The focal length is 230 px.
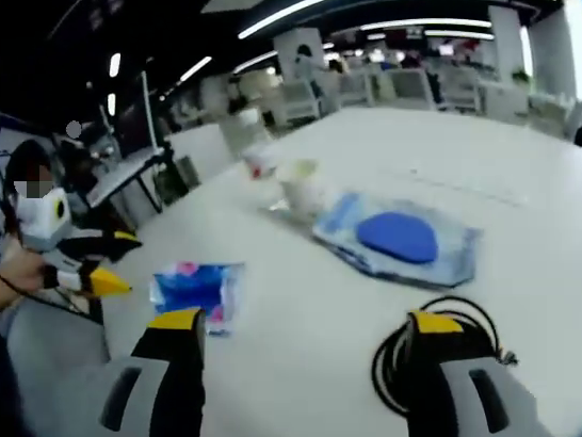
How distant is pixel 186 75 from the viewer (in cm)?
426.3

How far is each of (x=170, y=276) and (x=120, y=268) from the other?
0.227 metres

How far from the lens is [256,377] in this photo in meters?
0.174

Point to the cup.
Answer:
(298, 187)

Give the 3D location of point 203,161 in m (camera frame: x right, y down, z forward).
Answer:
(-0.801, -0.512, 1.896)

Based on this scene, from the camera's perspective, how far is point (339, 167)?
1.553 ft

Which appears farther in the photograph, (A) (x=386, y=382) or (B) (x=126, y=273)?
(B) (x=126, y=273)

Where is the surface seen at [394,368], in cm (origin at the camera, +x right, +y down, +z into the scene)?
(8.4, 12.5, 14.2)

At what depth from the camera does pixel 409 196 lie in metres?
0.331

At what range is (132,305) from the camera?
28.7 centimetres

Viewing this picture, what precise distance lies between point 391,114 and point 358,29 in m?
2.867

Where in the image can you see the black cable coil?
(399,370)

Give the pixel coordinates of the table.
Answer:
(301, 381)

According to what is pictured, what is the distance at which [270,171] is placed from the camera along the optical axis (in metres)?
0.358

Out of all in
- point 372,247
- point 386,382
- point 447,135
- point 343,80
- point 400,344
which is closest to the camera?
point 386,382

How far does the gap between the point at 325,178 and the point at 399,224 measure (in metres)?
0.216

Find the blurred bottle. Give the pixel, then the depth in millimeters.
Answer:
[259,159], 344 millimeters

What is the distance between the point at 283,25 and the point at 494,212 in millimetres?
5735

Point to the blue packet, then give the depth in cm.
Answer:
(194, 289), 26.8 cm

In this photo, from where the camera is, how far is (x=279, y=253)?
309mm

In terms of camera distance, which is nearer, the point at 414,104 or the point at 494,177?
the point at 494,177

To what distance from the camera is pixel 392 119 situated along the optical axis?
69.1 cm
